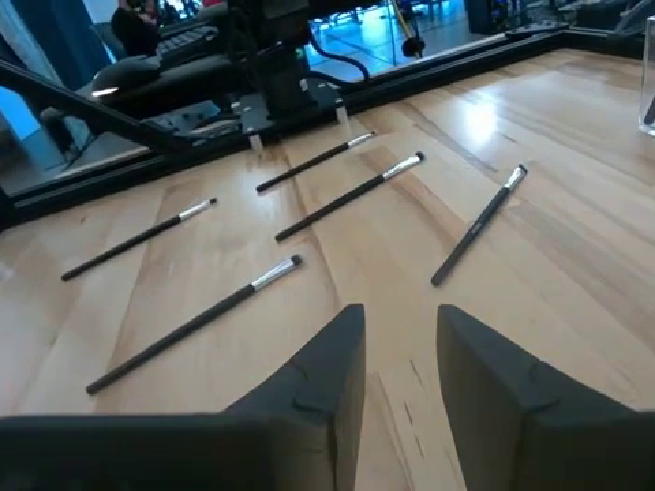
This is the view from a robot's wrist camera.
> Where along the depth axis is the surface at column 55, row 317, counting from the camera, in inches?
13.0 inches
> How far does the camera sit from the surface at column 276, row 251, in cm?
31.8 centimeters
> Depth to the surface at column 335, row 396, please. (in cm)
6.2 centimeters
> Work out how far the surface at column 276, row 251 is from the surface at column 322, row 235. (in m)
0.035 meters
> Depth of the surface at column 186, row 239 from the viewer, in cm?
37.7 centimeters
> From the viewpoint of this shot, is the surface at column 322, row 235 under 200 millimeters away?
no
